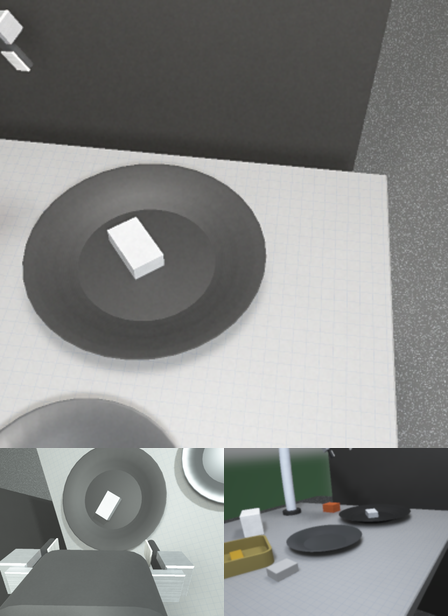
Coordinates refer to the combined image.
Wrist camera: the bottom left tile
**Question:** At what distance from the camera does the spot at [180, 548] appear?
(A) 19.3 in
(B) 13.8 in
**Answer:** B

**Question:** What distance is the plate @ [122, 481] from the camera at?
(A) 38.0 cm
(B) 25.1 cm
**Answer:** A

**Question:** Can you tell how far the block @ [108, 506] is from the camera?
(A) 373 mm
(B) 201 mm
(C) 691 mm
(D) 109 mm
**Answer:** A

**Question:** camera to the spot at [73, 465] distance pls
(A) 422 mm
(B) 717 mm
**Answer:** A

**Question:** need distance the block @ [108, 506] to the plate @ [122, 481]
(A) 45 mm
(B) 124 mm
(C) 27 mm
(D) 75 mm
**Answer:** D

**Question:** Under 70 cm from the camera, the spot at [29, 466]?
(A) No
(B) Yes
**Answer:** A

